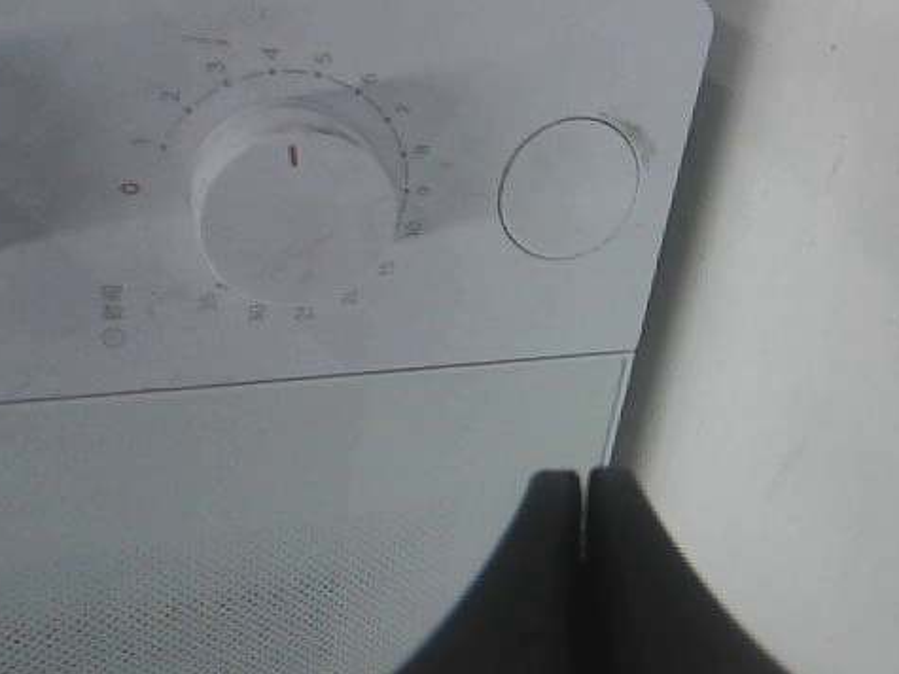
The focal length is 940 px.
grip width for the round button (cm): 3.5
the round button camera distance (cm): 21.9
